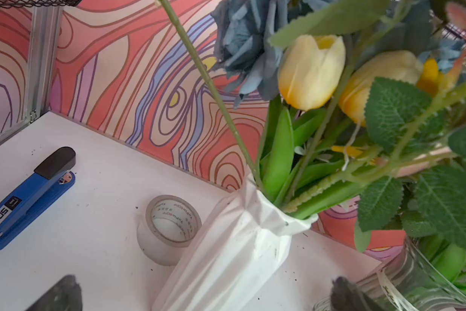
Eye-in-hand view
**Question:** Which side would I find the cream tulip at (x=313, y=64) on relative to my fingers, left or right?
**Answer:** right

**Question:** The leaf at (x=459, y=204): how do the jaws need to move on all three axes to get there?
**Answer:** right: 11.8 centimeters, then up: 1.4 centimeters, then forward: 2.9 centimeters

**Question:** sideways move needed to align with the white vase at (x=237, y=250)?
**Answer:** right: 3.2 centimeters

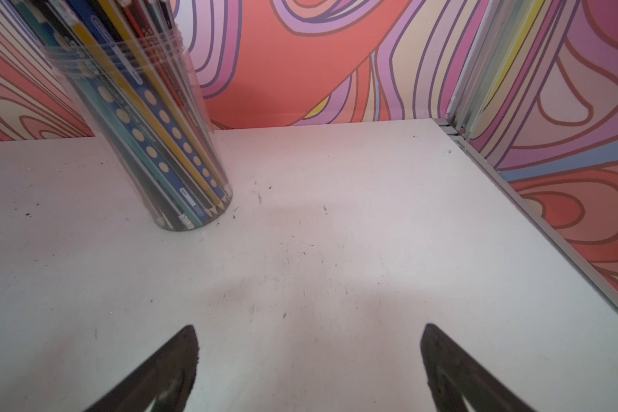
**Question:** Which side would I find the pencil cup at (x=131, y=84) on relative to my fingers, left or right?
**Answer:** left

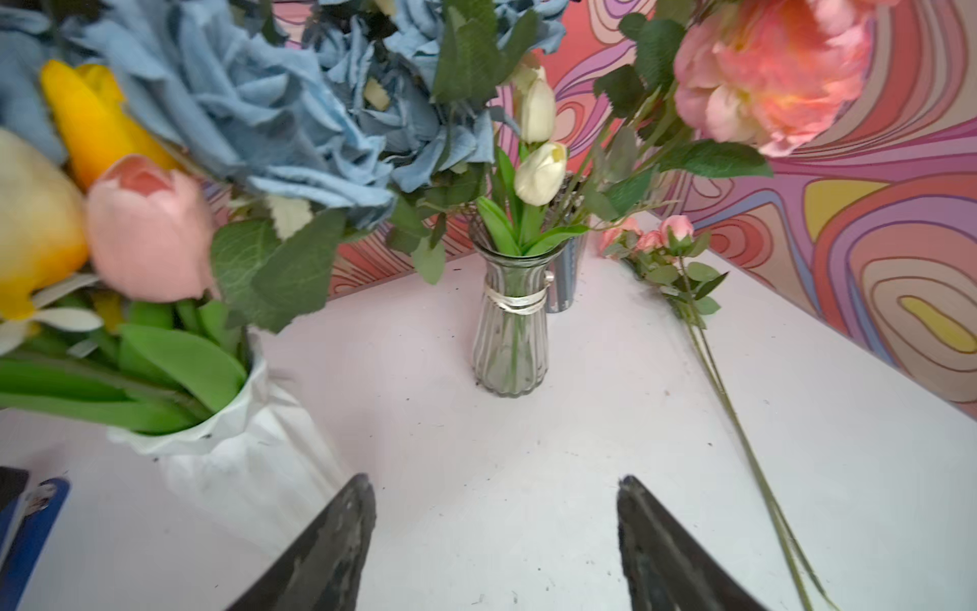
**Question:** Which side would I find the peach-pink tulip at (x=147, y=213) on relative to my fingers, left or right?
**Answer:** left

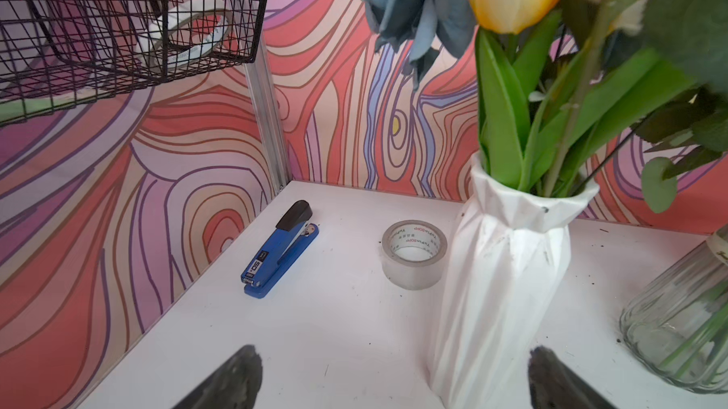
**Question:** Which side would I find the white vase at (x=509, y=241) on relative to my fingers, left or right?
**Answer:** right

